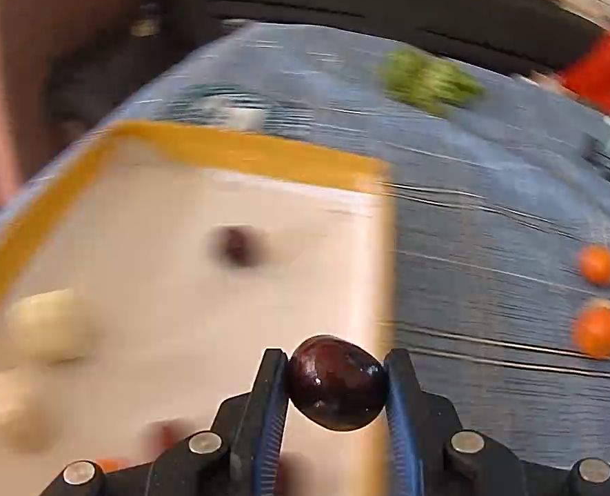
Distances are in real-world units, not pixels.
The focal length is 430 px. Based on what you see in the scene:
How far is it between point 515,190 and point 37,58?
1.326 m

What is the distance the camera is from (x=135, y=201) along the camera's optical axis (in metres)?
0.306

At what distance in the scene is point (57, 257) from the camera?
9.93 inches

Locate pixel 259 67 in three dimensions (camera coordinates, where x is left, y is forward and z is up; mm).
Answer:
(63, 525, 237)

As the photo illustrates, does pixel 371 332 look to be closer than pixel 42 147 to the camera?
Yes

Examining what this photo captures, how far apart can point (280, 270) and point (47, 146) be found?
1337 millimetres

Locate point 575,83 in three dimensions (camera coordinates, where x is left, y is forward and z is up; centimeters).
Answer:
(-83.3, 105.2, 51.8)

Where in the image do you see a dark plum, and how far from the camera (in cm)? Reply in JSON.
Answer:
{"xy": [337, 383], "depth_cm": 10.3}

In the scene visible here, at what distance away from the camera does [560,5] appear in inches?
50.62

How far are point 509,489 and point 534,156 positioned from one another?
0.470 meters

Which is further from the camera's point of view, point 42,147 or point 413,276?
point 42,147

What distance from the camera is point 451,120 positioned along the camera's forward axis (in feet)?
1.586

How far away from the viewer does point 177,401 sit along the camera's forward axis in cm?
19.9

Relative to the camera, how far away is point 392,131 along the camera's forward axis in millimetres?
436

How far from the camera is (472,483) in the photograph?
0.064 metres

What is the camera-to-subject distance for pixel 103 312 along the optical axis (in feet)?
0.760

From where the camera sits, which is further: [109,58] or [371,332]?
[109,58]

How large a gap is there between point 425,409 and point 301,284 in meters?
0.184

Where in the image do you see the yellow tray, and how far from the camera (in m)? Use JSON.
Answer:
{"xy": [242, 145], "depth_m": 0.328}
